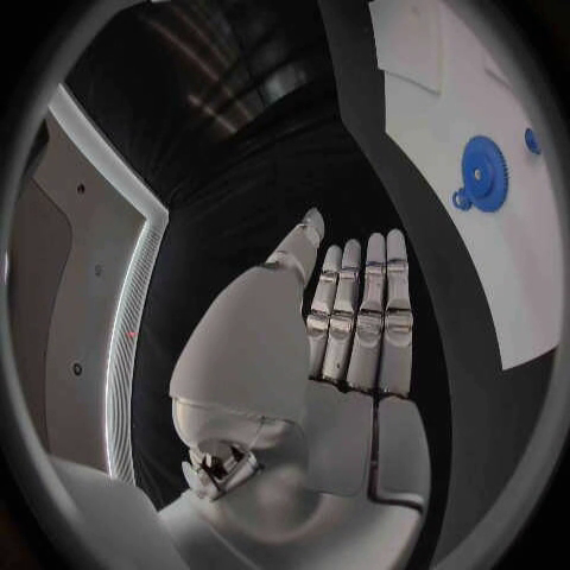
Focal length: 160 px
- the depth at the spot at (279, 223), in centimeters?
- 81.1 cm
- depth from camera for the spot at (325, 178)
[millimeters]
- 793 mm
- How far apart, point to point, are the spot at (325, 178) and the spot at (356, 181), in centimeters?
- 16.7 cm
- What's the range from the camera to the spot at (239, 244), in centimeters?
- 87.4 cm
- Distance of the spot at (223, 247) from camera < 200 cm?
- yes
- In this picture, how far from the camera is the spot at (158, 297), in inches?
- 42.3 in
